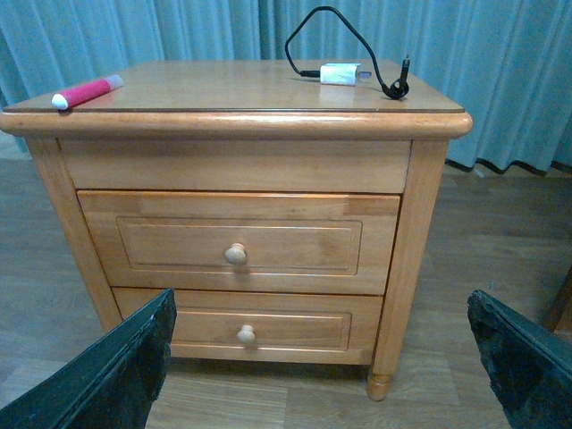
the round knob seen at (235, 255) depth along approach from the jaw tips (cm) ... 26.2
TCP lateral offset to the wooden nightstand seen at (264, 192) (cm; use signs: + is right) ... -3.3
the round knob seen at (235, 255) lateral side vs the fingertips ... left
